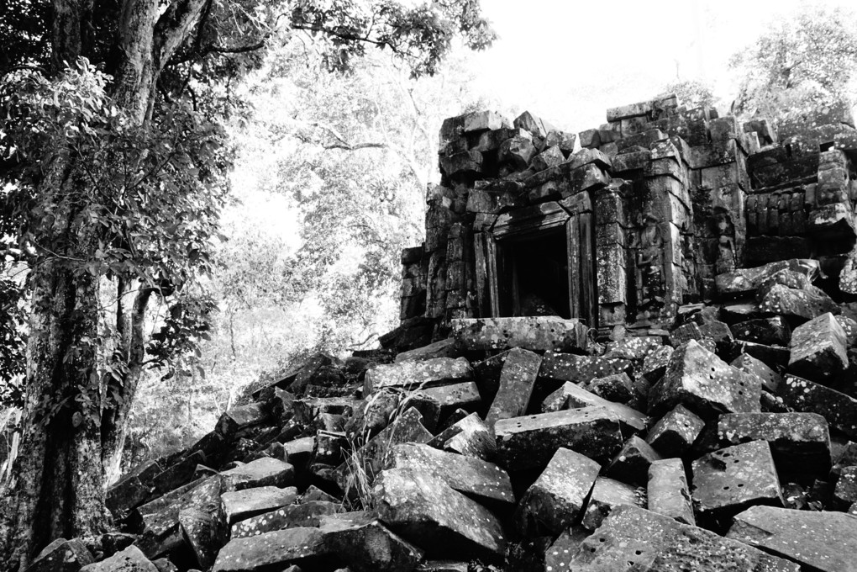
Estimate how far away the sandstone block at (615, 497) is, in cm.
319.7
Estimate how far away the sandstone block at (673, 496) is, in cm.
313.5
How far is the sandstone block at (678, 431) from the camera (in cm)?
368.0
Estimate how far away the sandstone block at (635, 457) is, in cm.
348.8
